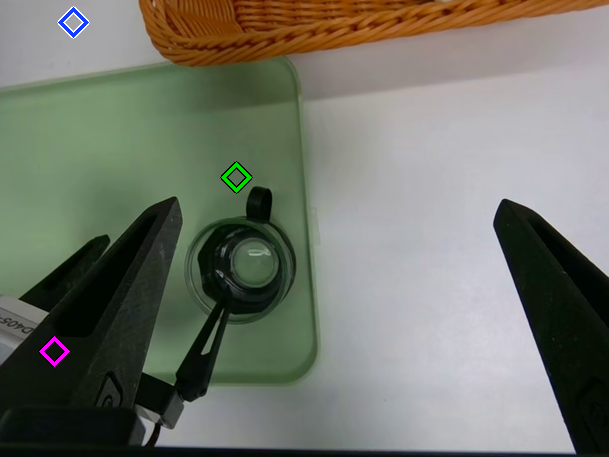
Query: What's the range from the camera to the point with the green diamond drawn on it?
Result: Somewhere near 13.5 inches.
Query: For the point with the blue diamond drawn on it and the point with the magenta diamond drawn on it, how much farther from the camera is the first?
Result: Something like 11.7 inches.
